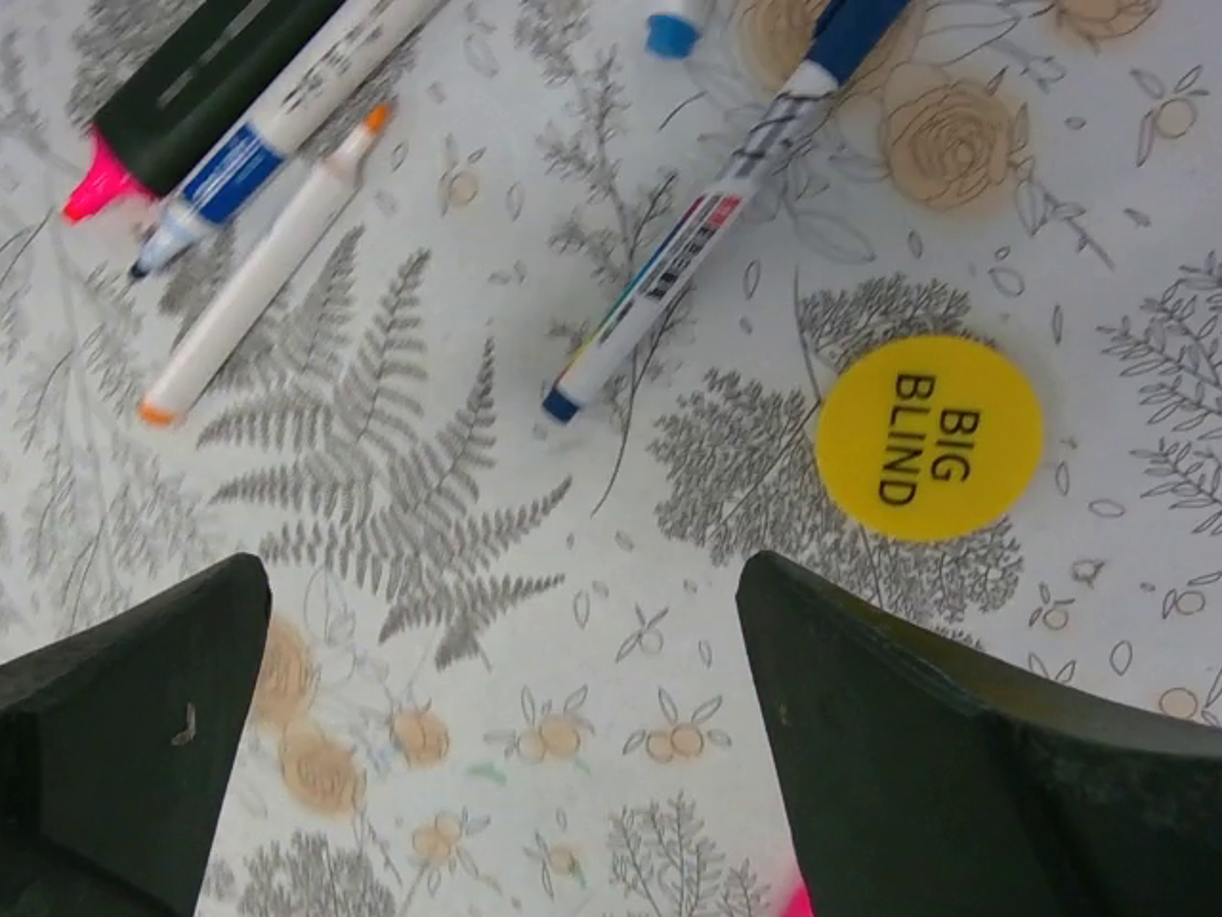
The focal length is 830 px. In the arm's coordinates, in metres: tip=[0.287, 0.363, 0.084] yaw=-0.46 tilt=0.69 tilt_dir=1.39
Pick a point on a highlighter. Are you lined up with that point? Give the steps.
Highlighter: pixel (214, 65)
Going straight down, the gripper lands at: (571, 475)
Offset right in the image ≈ -0.089 m
Offset up in the image ≈ 0.105 m
Image right, in the arm's axes = (cos(yaw), sin(yaw)) = (cos(-0.46), sin(-0.46)) = (0.896, -0.444)
Image up, in the arm's axes = (-sin(yaw), cos(yaw)) = (0.444, 0.896)
Move = offset right × image right + offset up × image up = -0.089 × (0.896, -0.444) + 0.105 × (0.444, 0.896) = (-0.033, 0.134) m
Target = tip + move = (0.287, 0.363) + (-0.033, 0.134) = (0.254, 0.497) m
Distance to move = √((-0.033)² + 0.134²) = 0.138 m
Lined up (within 0.02 m)? 0.138 ≥ 0.02, so no
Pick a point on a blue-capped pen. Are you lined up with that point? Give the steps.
Blue-capped pen: pixel (816, 85)
Going straight down, the gripper lands at: (571, 475)
Offset right in the image ≈ 0.055 m
Offset up in the image ≈ 0.093 m
Image right, in the arm's axes = (cos(yaw), sin(yaw)) = (cos(-0.46), sin(-0.46)) = (0.896, -0.444)
Image up, in the arm's axes = (-sin(yaw), cos(yaw)) = (0.444, 0.896)
Move = offset right × image right + offset up × image up = 0.055 × (0.896, -0.444) + 0.093 × (0.444, 0.896) = (0.091, 0.059) m
Target = tip + move = (0.287, 0.363) + (0.091, 0.059) = (0.378, 0.422) m
Distance to move = √(0.091² + 0.059²) = 0.108 m
Lined up (within 0.02 m)? 0.108 ≥ 0.02, so no
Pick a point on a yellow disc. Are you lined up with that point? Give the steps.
Yellow disc: pixel (928, 444)
Going straight down, the gripper lands at: (571, 475)
Offset right in the image ≈ 0.086 m
Offset up in the image ≈ 0.013 m
Image right, in the arm's axes = (cos(yaw), sin(yaw)) = (cos(-0.46), sin(-0.46)) = (0.896, -0.444)
Image up, in the arm's axes = (-sin(yaw), cos(yaw)) = (0.444, 0.896)
Move = offset right × image right + offset up × image up = 0.086 × (0.896, -0.444) + 0.013 × (0.444, 0.896) = (0.083, -0.027) m
Target = tip + move = (0.287, 0.363) + (0.083, -0.027) = (0.370, 0.336) m
Distance to move = √(0.083² + (-0.027)²) = 0.087 m
Lined up (within 0.02 m)? 0.087 ≥ 0.02, so no
